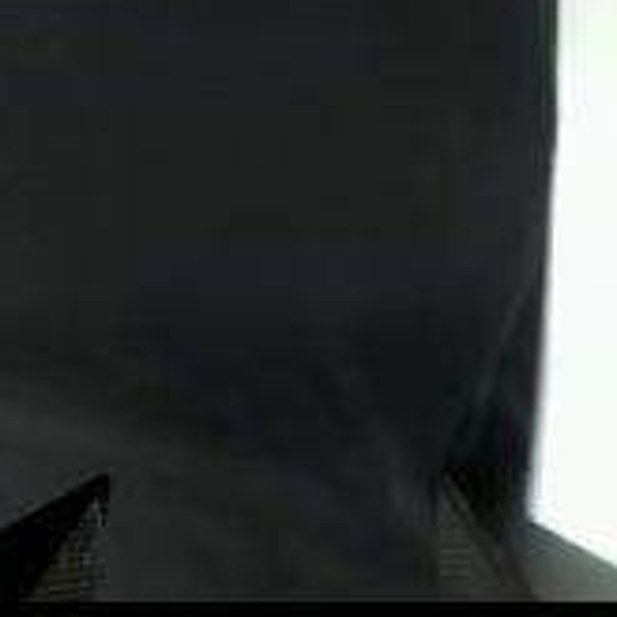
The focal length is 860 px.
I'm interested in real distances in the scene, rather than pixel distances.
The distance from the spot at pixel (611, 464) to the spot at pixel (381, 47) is 11.7 centimeters.
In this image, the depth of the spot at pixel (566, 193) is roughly 17.8 centimeters.
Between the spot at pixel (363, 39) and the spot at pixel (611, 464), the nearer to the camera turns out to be the spot at pixel (363, 39).
